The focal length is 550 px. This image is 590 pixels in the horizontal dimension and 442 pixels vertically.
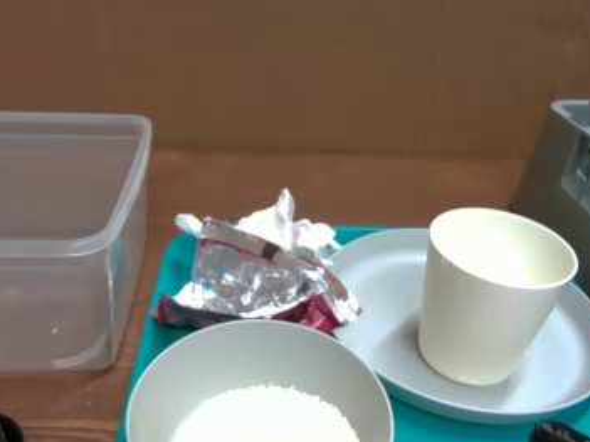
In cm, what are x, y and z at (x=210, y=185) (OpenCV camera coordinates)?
(-8.5, -3.5, 54.6)

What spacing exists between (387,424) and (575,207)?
0.285m

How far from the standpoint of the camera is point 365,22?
1.856ft

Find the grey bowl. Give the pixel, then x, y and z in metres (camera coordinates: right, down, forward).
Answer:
[251, 357], at (-0.025, 0.076, 0.299)

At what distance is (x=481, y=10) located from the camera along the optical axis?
0.568m

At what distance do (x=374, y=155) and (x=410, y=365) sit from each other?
1.116ft

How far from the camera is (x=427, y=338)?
12.81 inches

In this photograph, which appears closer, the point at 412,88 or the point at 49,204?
the point at 49,204

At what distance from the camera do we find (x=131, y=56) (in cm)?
56.9

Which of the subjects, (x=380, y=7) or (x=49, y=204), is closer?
(x=49, y=204)

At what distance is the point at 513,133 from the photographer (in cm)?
63.6

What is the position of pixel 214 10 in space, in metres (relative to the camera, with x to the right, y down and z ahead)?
(-0.081, -0.209, 0.551)

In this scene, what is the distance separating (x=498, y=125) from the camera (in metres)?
0.630

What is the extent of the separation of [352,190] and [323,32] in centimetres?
16.5

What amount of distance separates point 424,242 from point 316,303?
15.4 centimetres

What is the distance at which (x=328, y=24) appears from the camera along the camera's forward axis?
0.564 m

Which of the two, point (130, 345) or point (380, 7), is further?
point (380, 7)

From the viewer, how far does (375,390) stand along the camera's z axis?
10.35 inches
